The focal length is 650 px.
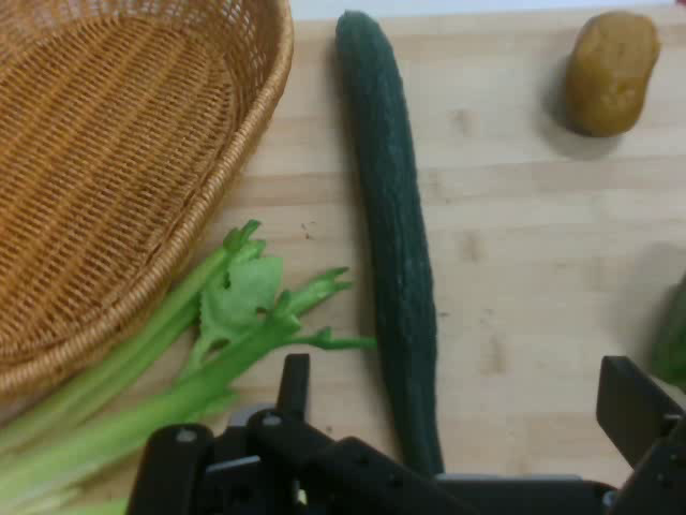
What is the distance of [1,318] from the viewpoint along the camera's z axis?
38.6cm

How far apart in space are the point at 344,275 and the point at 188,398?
0.388ft

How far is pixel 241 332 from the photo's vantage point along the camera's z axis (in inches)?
14.79

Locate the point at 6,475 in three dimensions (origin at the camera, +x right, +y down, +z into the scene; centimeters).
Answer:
(-16.7, 10.9, 32.5)

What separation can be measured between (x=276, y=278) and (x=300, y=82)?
0.159m

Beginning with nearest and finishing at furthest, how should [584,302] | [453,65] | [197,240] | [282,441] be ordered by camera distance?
1. [282,441]
2. [197,240]
3. [584,302]
4. [453,65]

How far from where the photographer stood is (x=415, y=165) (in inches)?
15.88

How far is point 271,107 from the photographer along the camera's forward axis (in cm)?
37.8

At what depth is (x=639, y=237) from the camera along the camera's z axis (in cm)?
41.4

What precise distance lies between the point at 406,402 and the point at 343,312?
2.78 inches

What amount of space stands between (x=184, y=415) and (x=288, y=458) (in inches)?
9.72

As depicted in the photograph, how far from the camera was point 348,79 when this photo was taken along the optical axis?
433 mm

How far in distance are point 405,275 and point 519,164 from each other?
132mm

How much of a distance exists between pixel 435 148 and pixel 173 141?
17.8 centimetres

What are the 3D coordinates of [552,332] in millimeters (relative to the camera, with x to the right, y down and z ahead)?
(124, 45, 387)

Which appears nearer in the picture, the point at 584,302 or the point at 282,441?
the point at 282,441

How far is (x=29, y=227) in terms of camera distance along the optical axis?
41.0 cm

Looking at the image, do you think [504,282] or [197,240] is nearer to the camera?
[197,240]

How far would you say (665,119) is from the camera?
45.3 cm

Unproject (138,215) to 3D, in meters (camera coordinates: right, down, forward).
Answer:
(-0.130, -0.027, 0.415)

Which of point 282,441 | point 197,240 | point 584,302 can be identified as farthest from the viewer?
point 584,302

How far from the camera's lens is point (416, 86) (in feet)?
1.531

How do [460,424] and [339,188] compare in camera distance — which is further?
[339,188]
